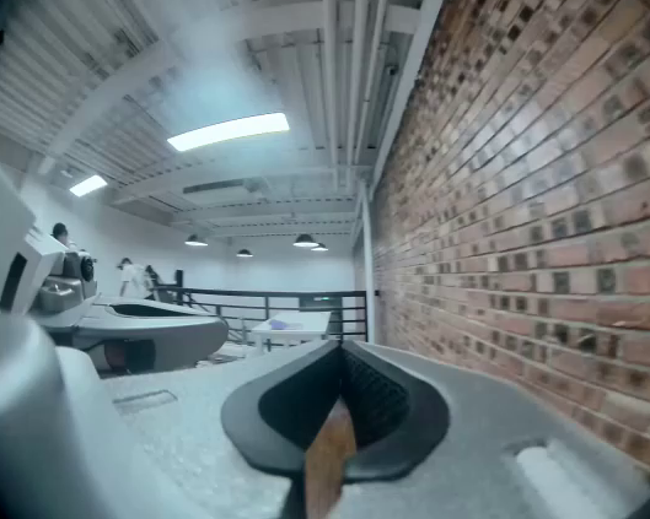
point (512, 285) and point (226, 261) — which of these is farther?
point (226, 261)

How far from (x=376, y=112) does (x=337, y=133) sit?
1.900ft

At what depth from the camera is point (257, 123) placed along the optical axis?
129.0 cm

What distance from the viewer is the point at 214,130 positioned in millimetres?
1415

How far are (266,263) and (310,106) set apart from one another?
11.945 ft

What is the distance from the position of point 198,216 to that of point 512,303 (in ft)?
18.11

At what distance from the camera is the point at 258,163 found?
2.66m

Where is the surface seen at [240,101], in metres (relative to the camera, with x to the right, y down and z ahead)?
(-0.942, -1.658, 1.528)

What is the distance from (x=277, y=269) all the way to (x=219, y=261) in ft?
5.39

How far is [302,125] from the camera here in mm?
1996

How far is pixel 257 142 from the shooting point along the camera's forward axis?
227.7cm

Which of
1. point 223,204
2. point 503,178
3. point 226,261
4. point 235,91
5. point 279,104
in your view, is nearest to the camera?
point 503,178

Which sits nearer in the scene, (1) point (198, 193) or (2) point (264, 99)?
(2) point (264, 99)

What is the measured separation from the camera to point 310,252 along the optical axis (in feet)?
14.84

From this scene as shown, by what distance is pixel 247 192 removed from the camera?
3178 millimetres

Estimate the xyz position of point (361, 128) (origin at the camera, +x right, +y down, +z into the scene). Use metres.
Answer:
(0.421, -1.592, 1.923)

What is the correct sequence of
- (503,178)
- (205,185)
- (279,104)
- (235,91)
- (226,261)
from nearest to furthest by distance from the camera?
(503,178) < (235,91) < (279,104) < (205,185) < (226,261)

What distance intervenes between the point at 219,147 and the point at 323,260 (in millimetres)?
3131

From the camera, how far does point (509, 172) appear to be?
0.40 meters

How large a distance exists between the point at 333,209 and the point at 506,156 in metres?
3.73

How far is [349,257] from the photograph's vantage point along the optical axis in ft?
14.51

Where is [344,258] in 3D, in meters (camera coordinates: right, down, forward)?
(0.468, -0.026, 4.430)
